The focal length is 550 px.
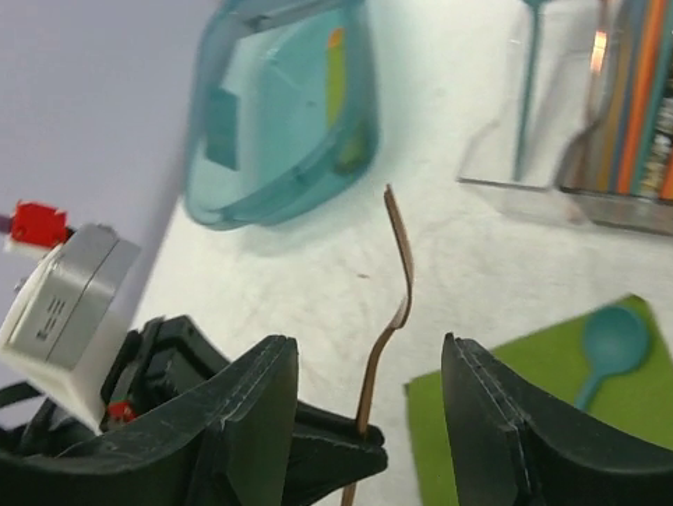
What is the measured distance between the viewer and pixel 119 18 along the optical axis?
2.521 feet

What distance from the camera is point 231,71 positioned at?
2.530ft

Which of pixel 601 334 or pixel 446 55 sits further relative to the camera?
pixel 446 55

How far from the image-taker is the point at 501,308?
417 mm

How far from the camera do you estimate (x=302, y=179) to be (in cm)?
51.2

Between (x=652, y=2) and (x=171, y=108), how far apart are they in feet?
2.163

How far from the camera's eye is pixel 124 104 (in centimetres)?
78.2

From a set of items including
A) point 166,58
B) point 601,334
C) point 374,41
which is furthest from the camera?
point 166,58

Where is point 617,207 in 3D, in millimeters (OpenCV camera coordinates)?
(179, -29, 339)

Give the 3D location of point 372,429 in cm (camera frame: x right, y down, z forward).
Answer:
(1.8, 9.0, 27.5)

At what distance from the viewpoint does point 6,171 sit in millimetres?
688

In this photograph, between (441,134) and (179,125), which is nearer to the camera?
(441,134)

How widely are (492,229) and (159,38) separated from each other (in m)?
0.599

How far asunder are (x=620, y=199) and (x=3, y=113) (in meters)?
0.685

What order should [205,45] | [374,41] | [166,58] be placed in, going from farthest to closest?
[166,58], [205,45], [374,41]

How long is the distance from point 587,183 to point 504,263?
0.299ft

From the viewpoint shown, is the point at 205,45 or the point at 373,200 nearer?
the point at 373,200

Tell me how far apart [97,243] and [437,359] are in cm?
29.9

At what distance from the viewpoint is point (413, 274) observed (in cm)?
48.5

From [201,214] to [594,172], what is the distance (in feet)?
1.277

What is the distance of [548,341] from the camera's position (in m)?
0.382

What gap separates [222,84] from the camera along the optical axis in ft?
2.442

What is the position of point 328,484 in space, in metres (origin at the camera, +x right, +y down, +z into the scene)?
(-0.004, 0.111, 0.260)
